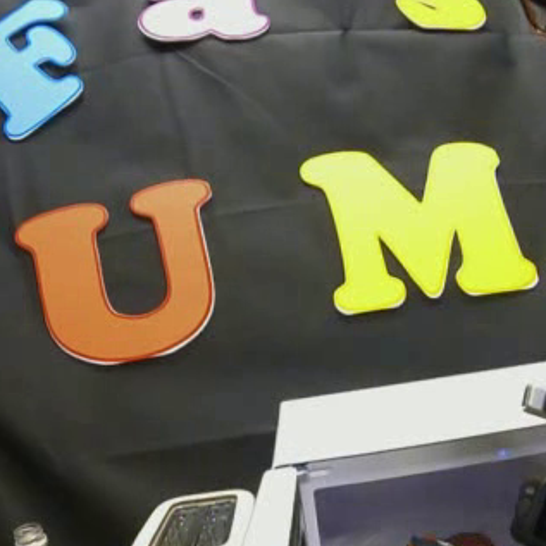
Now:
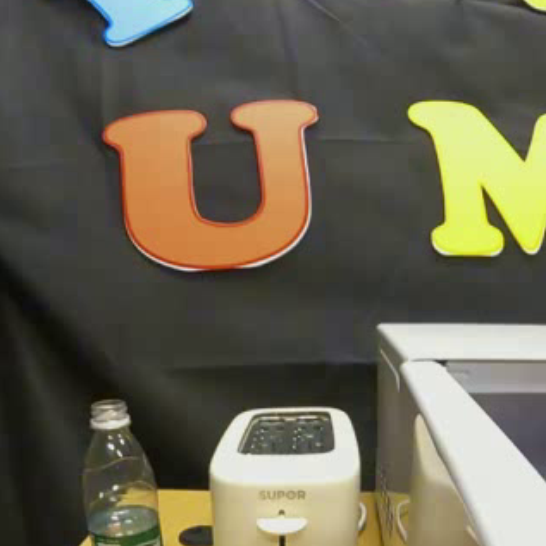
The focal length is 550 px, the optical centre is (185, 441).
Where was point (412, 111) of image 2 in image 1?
[304, 169]
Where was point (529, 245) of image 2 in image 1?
[432, 289]
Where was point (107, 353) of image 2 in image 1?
[48, 450]
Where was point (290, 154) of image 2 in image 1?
[189, 236]
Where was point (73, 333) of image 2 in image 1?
[15, 433]
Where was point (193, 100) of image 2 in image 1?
[94, 190]
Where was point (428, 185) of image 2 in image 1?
[325, 245]
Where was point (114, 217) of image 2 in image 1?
[36, 320]
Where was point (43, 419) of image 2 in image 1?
[3, 510]
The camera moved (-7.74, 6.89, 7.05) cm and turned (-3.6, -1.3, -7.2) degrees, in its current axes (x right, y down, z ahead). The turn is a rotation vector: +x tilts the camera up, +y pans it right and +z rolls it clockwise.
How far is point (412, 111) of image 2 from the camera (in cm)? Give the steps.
In image 1: (304, 169)
Lens distortion: too large to triangulate
Depth ≈ 61.2 cm
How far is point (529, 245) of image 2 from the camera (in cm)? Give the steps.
In image 1: (432, 289)
Lens distortion: too large to triangulate
Depth ≈ 63.4 cm
